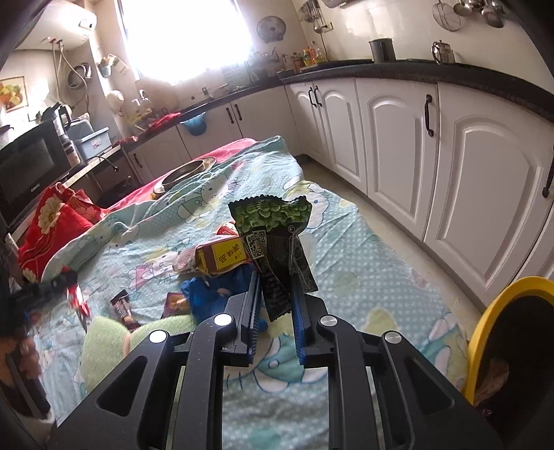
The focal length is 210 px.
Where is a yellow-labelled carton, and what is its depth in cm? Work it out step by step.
Pixel: (222, 255)
Opposite edges: (202, 244), (216, 275)
Size in the image = sqrt((216 - 202)^2 + (275 - 244)^2) = 34 px
Physical size ≈ 2.9 cm
Depth = focal length * physical size / size in the image = 210 * 2.9 / 34 = 17.9 cm
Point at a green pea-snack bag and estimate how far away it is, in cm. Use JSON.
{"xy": [274, 238], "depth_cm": 11.8}
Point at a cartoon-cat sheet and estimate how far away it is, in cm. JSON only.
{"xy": [363, 263], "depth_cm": 19.5}
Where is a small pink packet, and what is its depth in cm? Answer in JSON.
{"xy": [175, 303], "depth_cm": 18.7}
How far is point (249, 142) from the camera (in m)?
0.659
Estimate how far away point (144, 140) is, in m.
1.244
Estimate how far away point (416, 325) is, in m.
0.132
